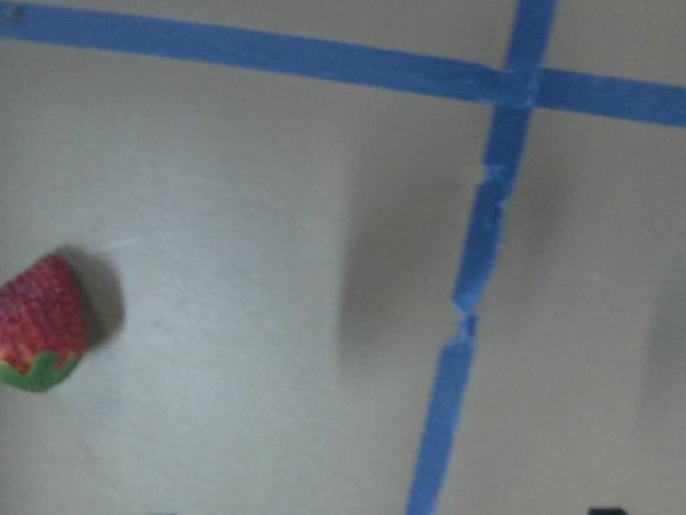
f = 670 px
> Compute the depth difference, point <423, 497> minus point <364, 29>. (in millimetres)
I'd say 28 mm.
> the depth at point <52, 88>? (in millimetres)
Maybe 190 mm.
> I need to know: is point <458, 15> over 70 mm from the camera?
yep
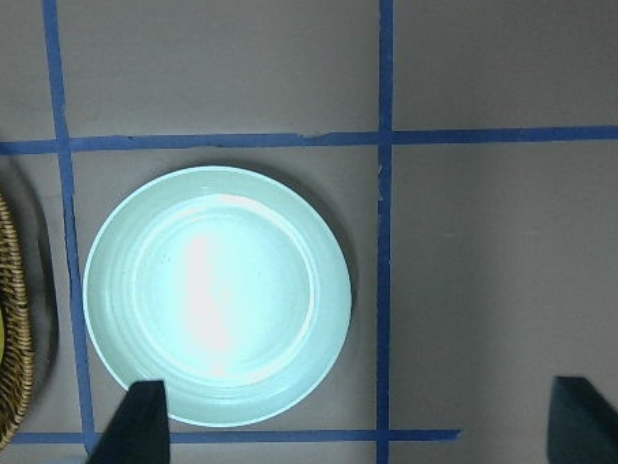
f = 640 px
> the depth at point <269, 434>? (in millimetres)
Maybe 514 mm.
> I need to know: is point <12, 2> over 310 mm from the camera?
yep
